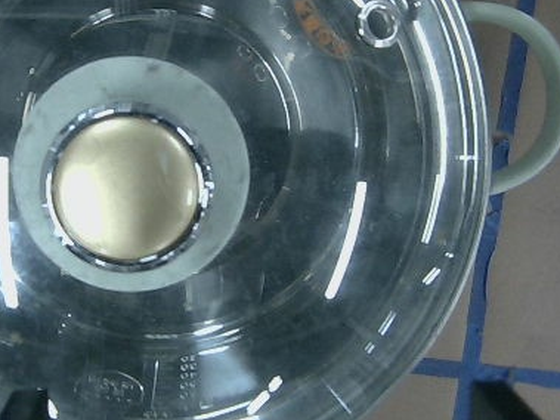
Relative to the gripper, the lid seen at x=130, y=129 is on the left.
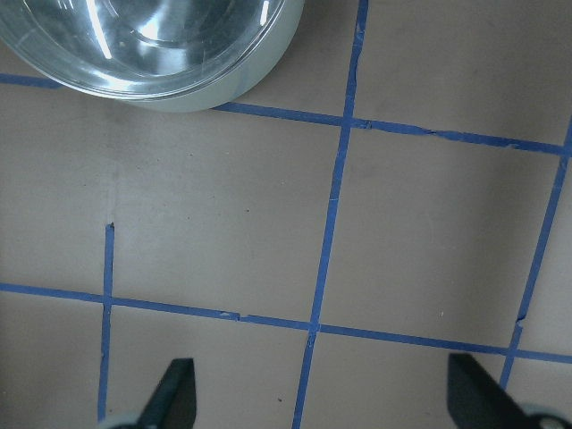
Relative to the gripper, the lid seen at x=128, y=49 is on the left.
